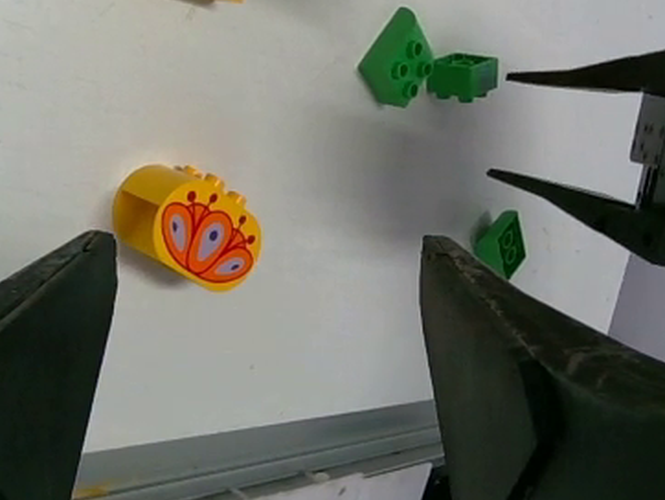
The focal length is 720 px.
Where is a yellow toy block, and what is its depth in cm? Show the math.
Position in the image: (191, 230)
Edges: (122, 184), (258, 257)
Size in the image = √((258 - 122)² + (257 - 184)²) = 154 px
Actual size ≈ 6.9 cm
Depth = focal length × actual size / size in the image = 720 × 6.9 / 154 = 32.3 cm
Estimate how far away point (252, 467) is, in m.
0.414
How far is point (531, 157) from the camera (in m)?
0.568
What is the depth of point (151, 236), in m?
0.289
